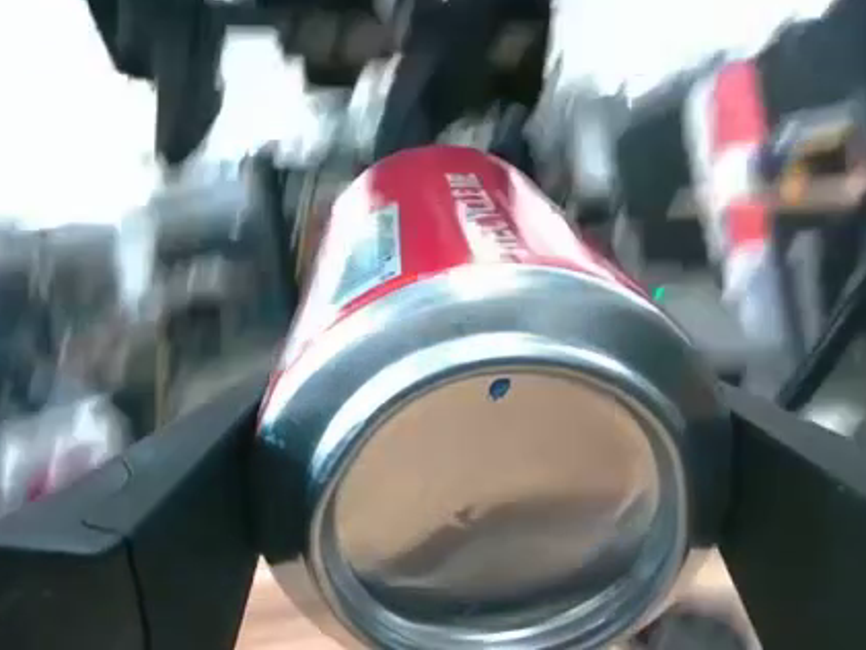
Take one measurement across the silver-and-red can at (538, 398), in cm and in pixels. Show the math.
Actual size ≈ 5.5 cm
Edge pixels: (266, 398), (716, 398)
Apparent size = 716 - 266 = 450 px
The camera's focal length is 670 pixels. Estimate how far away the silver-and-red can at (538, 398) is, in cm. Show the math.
Distance from the camera = focal length × actual size / apparent size = 670 × 5.5 / 450 = 8.2 cm
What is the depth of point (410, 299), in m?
0.077
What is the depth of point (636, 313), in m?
0.078
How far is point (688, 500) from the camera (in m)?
0.082
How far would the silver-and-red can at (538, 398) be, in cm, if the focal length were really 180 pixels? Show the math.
Distance from the camera = focal length × actual size / apparent size = 180 × 5.5 / 450 = 2.2 cm
